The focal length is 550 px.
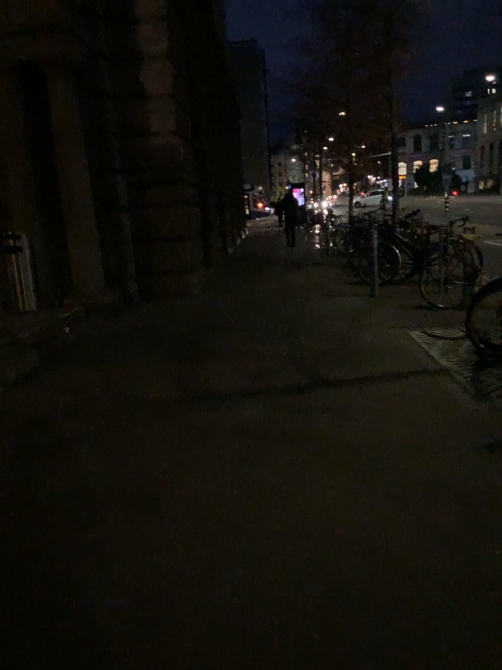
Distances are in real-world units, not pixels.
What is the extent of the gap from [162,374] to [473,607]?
327 centimetres

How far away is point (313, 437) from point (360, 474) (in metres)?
0.54

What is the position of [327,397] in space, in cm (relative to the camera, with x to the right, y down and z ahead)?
(57, 52, 408)

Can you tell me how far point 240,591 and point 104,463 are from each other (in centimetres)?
138

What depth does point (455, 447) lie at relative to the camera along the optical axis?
126 inches

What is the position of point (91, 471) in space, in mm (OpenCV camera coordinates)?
(-887, 802, 3102)

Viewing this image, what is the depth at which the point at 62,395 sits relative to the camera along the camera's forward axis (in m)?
4.41

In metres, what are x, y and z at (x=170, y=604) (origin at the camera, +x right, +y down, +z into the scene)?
(-0.29, 1.02, 2.04)

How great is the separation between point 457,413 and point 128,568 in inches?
94.4

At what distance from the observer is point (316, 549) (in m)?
2.32

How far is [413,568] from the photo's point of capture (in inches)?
86.1

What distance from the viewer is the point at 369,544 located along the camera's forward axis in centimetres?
234

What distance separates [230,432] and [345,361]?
1.69 meters

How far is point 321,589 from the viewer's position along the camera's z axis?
209 cm

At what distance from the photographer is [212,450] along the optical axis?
3.30 m

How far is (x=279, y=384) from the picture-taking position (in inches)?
173

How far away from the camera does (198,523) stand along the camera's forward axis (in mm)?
2537
